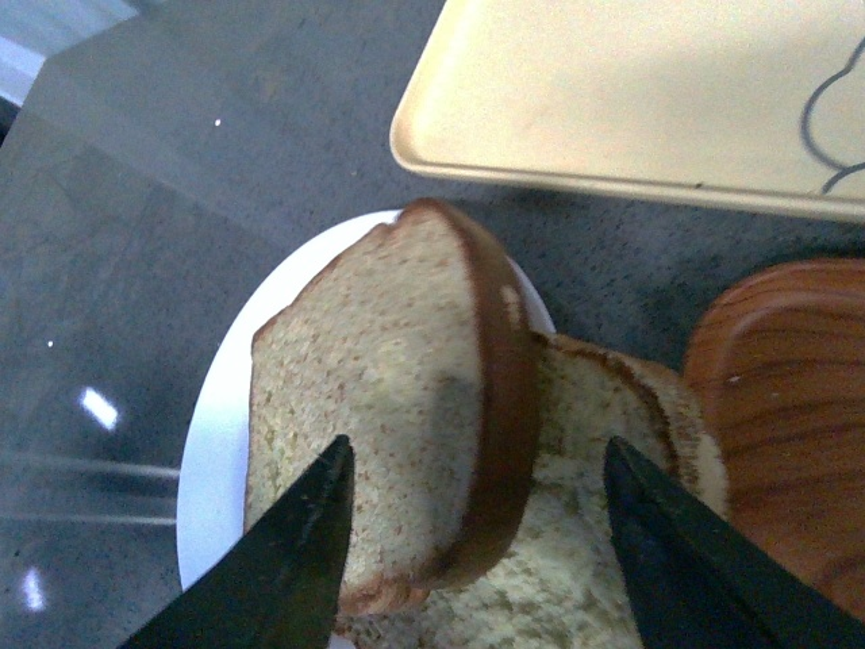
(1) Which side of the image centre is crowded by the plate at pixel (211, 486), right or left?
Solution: left
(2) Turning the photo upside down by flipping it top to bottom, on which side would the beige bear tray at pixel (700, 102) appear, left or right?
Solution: right
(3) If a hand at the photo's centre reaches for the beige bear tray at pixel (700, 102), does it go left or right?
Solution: right
